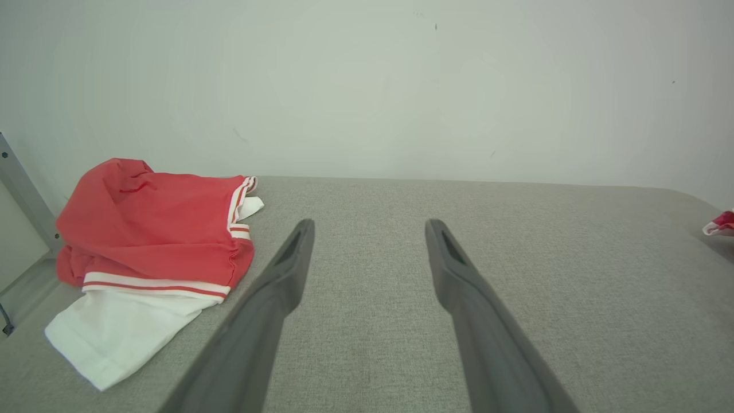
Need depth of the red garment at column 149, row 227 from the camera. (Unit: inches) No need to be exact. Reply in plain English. That's 11in.
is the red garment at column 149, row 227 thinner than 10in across Yep.
